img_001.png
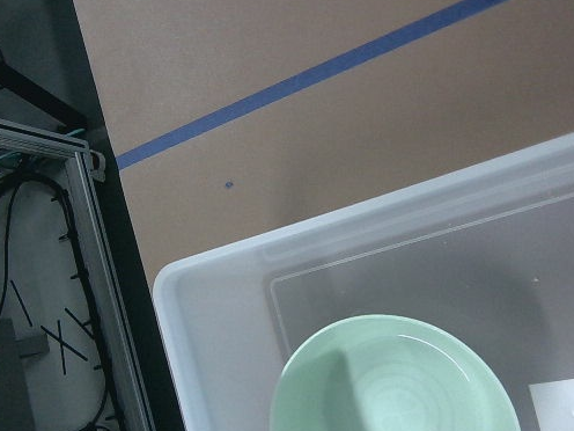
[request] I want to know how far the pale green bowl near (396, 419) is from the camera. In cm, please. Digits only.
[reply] 29.9
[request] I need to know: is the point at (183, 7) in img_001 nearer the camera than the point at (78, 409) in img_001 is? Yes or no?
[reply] yes
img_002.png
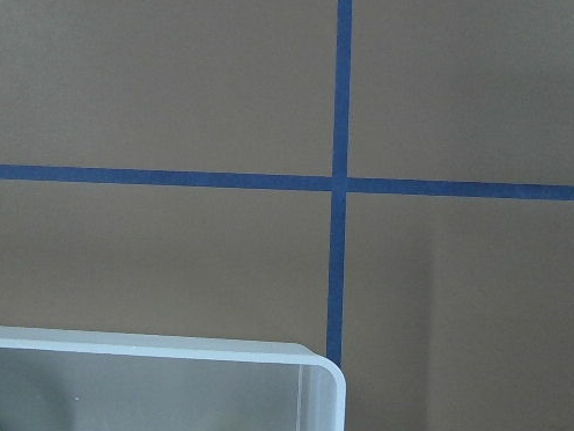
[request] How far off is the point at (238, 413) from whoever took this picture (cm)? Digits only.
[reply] 34.4
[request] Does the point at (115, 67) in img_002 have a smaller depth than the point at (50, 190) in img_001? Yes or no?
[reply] yes
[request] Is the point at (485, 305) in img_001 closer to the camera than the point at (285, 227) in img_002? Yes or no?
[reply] yes
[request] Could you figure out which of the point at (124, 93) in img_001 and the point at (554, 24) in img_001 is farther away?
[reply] point at (124, 93) in img_001
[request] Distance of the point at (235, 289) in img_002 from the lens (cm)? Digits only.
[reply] 35.4
